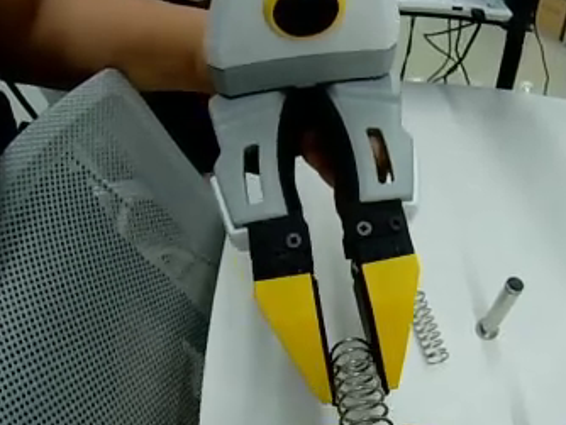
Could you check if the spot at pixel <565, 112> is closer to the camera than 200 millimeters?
no
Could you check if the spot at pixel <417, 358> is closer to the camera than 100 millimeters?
no
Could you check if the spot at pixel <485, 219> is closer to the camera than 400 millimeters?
yes
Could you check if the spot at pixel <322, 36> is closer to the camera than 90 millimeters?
no
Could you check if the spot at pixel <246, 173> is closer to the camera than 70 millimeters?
no
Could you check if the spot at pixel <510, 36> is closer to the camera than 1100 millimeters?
yes
